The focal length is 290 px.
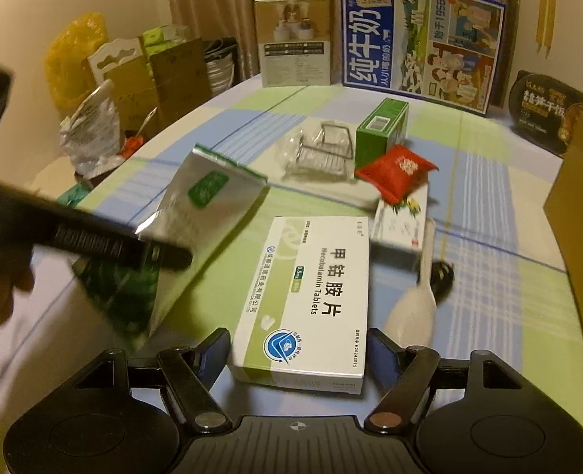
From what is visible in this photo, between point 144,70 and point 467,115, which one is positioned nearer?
point 467,115

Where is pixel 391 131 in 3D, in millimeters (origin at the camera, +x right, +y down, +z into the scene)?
(91, -98, 254)

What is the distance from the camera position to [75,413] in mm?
45

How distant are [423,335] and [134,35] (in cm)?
190.4

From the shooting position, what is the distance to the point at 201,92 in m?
1.173

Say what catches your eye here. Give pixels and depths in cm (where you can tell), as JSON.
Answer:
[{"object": "green carton", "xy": [382, 131], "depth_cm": 24.8}, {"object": "milk carton box", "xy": [422, 49], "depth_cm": 39.3}, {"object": "wire rack", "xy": [318, 153]}, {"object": "flat white box", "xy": [402, 221], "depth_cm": 20.9}, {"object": "black noodle bowl", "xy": [554, 109]}, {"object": "red sachet", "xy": [396, 171], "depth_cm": 22.3}]

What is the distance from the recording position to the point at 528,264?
0.199 metres

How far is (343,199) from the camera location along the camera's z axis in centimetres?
27.0

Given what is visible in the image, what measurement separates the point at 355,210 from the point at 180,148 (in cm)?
25.4

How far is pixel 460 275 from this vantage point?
0.199 meters

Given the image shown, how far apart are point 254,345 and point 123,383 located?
6.8 cm

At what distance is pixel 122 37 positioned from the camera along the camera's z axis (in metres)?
1.190

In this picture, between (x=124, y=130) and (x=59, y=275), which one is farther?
(x=124, y=130)

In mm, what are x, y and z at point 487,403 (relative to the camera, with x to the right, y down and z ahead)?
(47, 38, 51)

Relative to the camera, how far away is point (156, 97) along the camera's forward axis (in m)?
0.914

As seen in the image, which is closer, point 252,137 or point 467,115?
point 252,137

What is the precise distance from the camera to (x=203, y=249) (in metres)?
0.211

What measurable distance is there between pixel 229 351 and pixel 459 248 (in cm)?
19.6
